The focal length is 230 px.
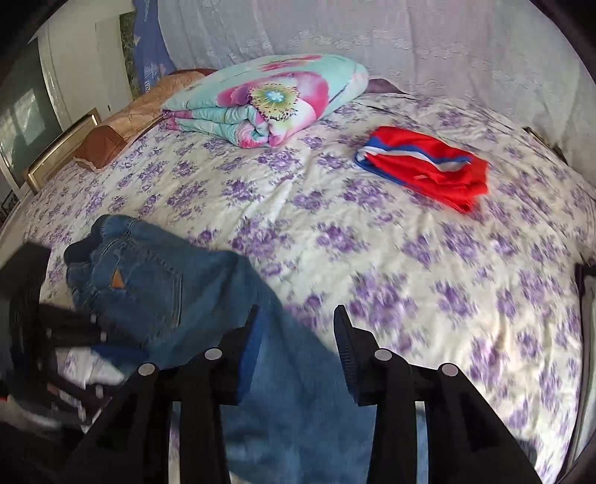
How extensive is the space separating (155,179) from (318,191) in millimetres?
311

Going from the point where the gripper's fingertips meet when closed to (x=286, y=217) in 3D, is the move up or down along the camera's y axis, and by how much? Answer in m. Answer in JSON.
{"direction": "up", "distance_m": 0.084}

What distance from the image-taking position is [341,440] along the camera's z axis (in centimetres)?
13.6

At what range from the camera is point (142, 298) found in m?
0.202

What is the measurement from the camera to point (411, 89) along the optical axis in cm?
46.2

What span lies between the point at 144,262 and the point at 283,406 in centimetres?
21.0

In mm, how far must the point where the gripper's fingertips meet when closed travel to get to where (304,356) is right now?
74

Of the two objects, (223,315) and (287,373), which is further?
(223,315)

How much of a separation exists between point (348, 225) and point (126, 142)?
2.125 ft

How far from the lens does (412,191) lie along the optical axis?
0.324 m

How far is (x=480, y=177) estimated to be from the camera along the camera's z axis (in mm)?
273

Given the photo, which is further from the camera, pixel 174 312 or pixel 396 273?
pixel 396 273

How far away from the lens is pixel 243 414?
0.510 feet

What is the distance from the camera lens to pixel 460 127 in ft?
1.243

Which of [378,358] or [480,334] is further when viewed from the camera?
[480,334]

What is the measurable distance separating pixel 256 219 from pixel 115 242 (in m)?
0.196

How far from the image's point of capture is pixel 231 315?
0.691ft

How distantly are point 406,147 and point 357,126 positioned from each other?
157 mm

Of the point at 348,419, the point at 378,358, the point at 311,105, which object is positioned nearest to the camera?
the point at 378,358

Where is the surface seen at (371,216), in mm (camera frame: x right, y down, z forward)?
(96, -50, 296)

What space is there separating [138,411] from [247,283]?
0.183 m

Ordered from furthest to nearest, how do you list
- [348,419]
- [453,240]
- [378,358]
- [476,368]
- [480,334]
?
[453,240], [480,334], [476,368], [348,419], [378,358]

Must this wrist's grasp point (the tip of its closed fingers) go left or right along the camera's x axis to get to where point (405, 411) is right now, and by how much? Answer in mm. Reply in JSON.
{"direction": "right", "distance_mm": 29}

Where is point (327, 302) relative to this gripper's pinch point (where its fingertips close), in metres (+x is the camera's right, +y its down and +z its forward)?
(0.028, 0.014, 0.105)

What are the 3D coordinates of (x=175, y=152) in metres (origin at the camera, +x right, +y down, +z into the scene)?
(-0.268, -0.219, 0.409)

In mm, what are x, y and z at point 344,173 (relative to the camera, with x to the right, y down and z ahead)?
(72, -129, 347)

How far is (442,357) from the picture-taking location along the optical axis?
0.184 metres
